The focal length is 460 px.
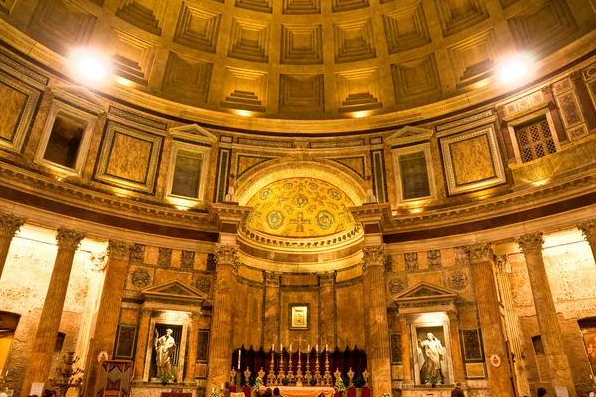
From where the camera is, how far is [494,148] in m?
22.7

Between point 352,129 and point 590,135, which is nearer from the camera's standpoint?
point 590,135

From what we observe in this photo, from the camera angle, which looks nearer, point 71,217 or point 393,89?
point 71,217

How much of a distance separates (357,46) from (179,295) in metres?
17.8

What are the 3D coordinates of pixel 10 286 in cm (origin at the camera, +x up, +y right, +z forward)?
(-433, -1414, 2243)

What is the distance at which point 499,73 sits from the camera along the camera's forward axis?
23.9m

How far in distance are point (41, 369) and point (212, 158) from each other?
12533 millimetres

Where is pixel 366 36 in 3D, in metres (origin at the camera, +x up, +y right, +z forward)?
(9.74, 4.12, 27.36)

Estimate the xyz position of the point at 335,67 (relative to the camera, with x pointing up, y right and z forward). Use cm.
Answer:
(788, 225, 2736)

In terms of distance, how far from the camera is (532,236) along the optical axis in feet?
65.4

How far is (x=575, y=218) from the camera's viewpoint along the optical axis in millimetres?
19148

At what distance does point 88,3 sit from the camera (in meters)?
23.8

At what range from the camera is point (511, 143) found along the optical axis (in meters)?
22.4

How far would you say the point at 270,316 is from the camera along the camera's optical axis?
2459cm

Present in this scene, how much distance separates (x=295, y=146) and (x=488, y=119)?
10.3 meters

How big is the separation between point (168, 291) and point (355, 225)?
9896mm

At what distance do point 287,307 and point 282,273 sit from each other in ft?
6.20

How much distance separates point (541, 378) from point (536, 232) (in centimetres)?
761

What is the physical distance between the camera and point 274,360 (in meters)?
23.3

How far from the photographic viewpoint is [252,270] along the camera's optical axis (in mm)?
24807

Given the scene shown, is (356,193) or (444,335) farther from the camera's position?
(356,193)
